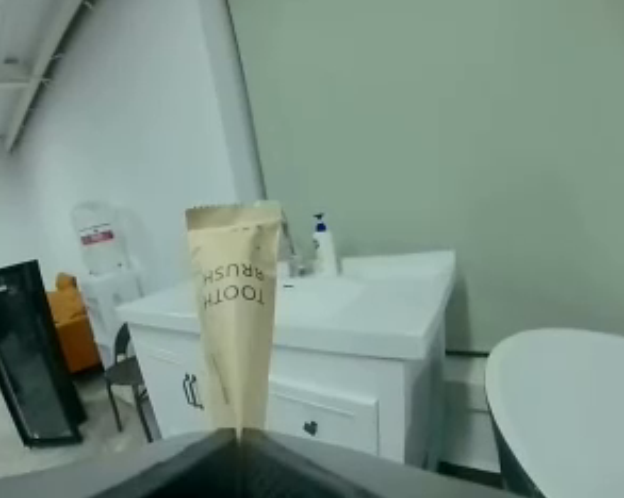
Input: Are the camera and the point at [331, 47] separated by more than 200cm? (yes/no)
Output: No.
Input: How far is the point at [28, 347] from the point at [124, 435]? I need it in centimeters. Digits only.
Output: 68.4
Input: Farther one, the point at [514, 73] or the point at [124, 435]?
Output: point at [124, 435]
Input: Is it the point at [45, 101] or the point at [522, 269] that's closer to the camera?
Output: point at [522, 269]
